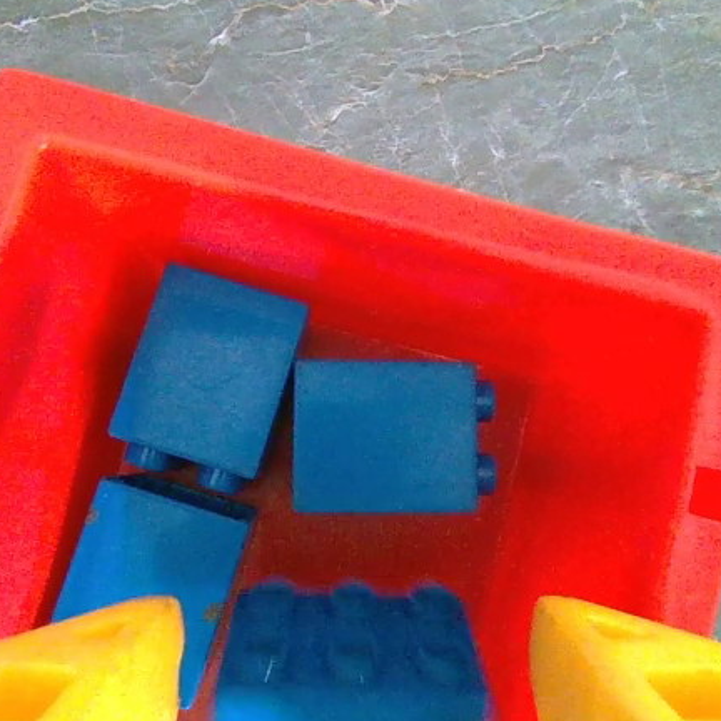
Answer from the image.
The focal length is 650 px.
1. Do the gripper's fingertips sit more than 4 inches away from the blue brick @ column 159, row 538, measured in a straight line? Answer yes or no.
no
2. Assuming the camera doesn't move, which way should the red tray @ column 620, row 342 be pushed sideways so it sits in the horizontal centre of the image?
left
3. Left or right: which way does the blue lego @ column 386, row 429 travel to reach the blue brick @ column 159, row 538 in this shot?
left
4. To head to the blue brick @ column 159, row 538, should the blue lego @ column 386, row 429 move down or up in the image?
down
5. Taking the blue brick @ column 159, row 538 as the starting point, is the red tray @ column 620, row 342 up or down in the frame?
up
